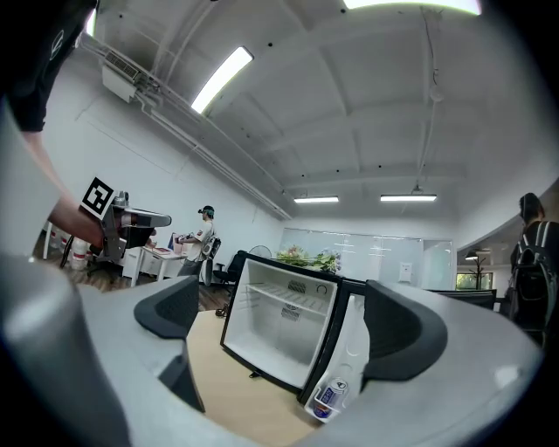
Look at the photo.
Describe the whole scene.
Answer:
A small fridge stands with its door open on a light tan surface, seen between the dark-padded jaws of a gripper. Behind it is a bright room with white walls, desks, green plants and long ceiling lights. A person in a cap stands to the left, another person with a backpack is at the right edge, and someone's arm is close to the camera on the left.
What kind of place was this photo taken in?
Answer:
It looks like an indoor office or workshop with white walls and ceiling lights.
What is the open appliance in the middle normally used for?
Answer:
Keeping food and drinks cold
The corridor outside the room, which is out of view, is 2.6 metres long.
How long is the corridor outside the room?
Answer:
The corridor outside the room is 2.6 metres long.
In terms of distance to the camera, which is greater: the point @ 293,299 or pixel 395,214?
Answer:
pixel 395,214
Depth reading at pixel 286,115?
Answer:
about 2.40 m
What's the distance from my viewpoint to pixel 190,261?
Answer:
about 2.08 m
